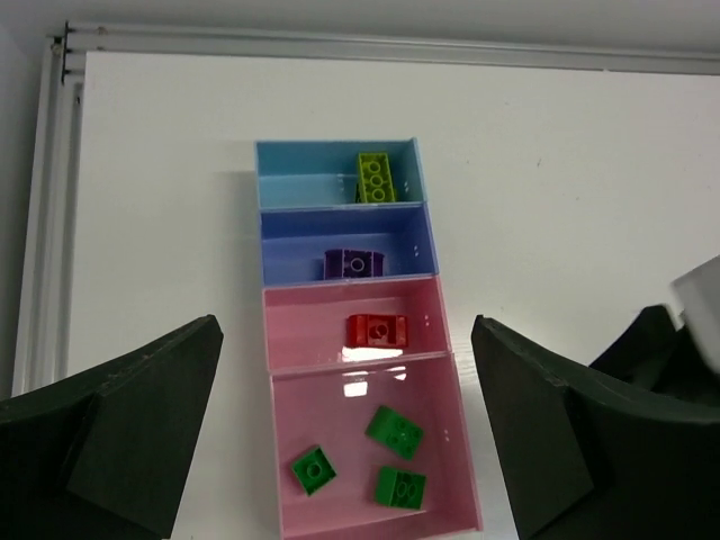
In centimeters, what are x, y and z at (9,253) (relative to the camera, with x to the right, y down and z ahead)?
(-38.4, -1.8, 47.2)

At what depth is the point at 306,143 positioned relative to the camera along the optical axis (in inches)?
17.39

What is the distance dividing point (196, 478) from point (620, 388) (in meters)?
0.409

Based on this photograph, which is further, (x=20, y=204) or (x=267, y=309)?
(x=20, y=204)

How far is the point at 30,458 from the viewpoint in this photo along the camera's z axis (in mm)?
66

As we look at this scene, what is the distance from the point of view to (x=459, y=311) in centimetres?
49.5

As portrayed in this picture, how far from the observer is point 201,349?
0.438ft

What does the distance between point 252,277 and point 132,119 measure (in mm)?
227

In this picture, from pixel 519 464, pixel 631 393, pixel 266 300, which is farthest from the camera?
pixel 266 300

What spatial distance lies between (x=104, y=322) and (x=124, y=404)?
388mm

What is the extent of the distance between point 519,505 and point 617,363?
0.170 m

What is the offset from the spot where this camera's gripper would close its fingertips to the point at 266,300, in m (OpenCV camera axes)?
(-0.087, 0.011, 0.274)

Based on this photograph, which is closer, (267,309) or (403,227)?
(267,309)

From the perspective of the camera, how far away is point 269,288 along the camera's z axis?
39.0cm

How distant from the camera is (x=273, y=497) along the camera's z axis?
40.6 cm

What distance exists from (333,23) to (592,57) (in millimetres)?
386

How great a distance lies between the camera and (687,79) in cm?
67.3

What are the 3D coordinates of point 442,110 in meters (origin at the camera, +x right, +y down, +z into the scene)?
(0.101, -0.207, 0.569)

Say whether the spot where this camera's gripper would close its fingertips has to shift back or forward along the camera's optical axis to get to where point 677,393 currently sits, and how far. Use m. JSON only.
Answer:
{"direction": "forward", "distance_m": 0.073}

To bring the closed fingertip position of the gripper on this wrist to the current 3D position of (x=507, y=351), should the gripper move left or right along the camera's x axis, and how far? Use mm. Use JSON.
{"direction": "right", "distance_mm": 44}

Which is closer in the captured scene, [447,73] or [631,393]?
[631,393]

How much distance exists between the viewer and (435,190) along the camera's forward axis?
0.533 meters

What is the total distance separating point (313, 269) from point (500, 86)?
14.54 inches

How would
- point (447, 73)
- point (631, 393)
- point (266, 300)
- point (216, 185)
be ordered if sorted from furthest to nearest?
point (447, 73) → point (216, 185) → point (266, 300) → point (631, 393)

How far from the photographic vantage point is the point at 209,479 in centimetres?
40.1

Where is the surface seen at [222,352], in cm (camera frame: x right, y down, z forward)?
(-14.0, 8.1, 43.4)

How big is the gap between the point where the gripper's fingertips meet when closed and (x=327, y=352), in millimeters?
310
